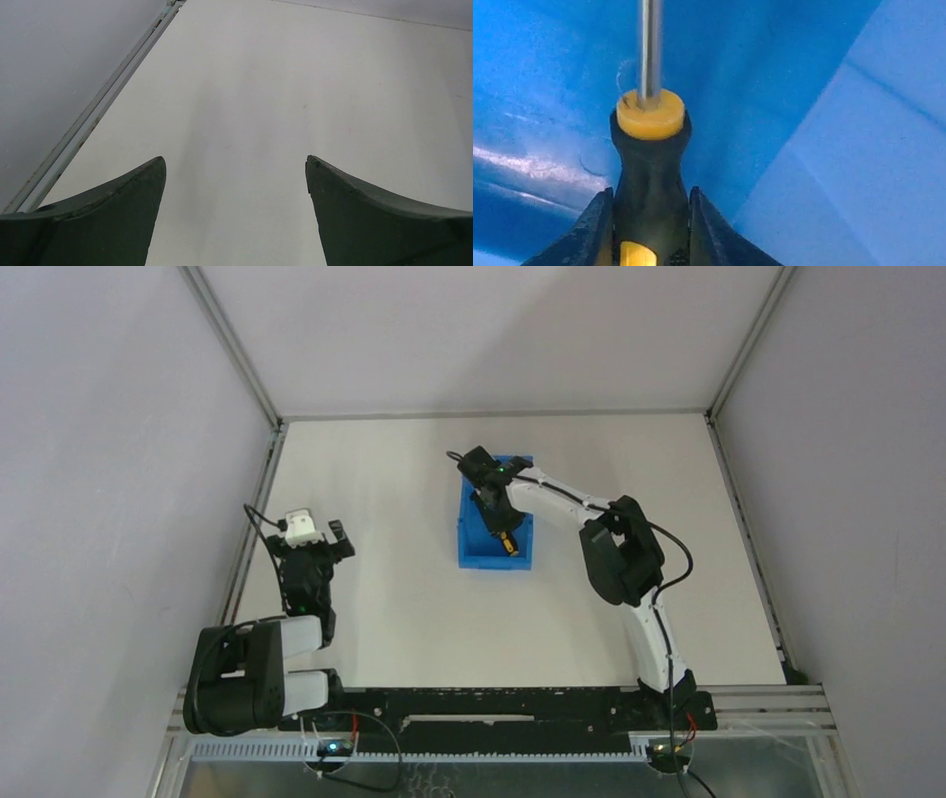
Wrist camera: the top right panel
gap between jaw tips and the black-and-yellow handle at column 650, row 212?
0.026m

